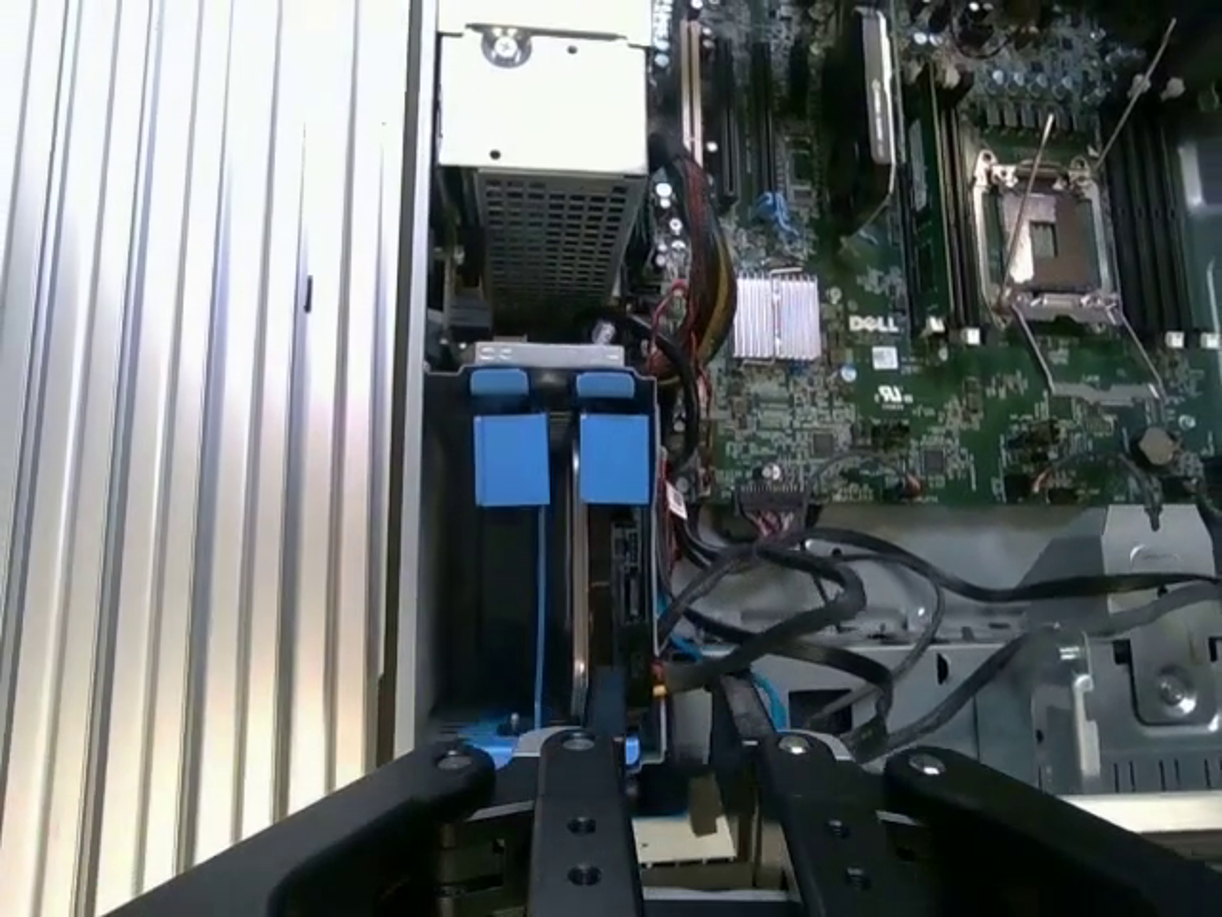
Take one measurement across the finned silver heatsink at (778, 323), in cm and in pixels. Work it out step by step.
Real size ≈ 4.1 cm
Edges: (778, 279), (778, 360)
Size in the image = 360 - 279 = 81 px
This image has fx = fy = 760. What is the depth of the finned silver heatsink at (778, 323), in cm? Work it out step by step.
Depth = focal length * real size / size in the image = 760 * 4.1 / 81 = 38.5 cm
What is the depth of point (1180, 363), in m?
0.40
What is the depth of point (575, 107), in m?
0.23
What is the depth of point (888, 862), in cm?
8.7
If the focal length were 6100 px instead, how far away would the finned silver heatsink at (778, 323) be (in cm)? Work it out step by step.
Depth = focal length * real size / size in the image = 6100 * 4.1 / 81 = 308.8 cm
